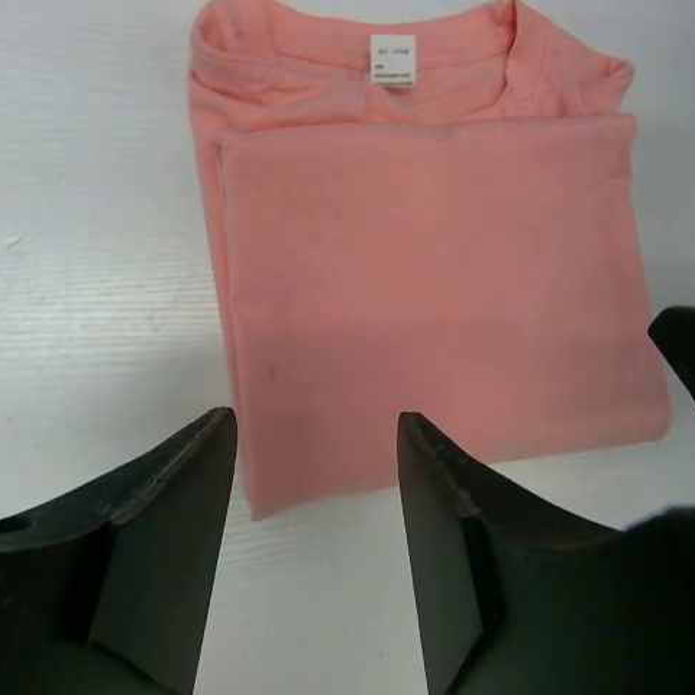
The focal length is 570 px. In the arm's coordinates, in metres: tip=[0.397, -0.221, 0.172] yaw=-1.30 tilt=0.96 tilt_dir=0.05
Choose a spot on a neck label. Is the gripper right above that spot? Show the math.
Neck label: at (391, 61)
Spot straight below the gripper: (249, 404)
Offset right in the image ≈ 0.072 m
Offset up in the image ≈ 0.176 m
Image right, in the arm's axes = (cos(yaw), sin(yaw)) = (cos(-1.30), sin(-1.30)) = (0.267, -0.964)
Image up, in the arm's axes = (-sin(yaw), cos(yaw)) = (0.964, 0.267)
Move = offset right × image right + offset up × image up = 0.072 × (0.267, -0.964) + 0.176 × (0.964, 0.267) = (0.189, -0.022) m
Target = tip + move = (0.397, -0.221) + (0.189, -0.022) = (0.586, -0.243) m
Length of the move = √(0.189² + (-0.022)²) = 0.190 m
Lined up (within 0.02 m)? 0.190 ≥ 0.02, so no
